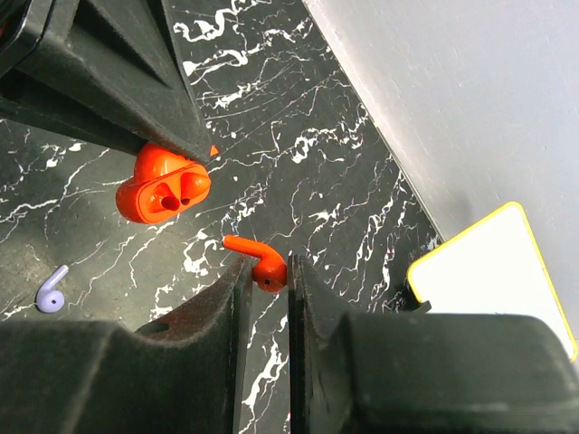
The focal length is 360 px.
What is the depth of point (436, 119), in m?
0.552
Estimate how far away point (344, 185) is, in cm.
48.8
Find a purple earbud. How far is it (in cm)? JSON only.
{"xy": [49, 298], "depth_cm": 23.5}
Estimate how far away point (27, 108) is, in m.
0.133
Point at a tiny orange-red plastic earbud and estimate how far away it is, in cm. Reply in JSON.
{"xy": [270, 271], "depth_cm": 14.2}
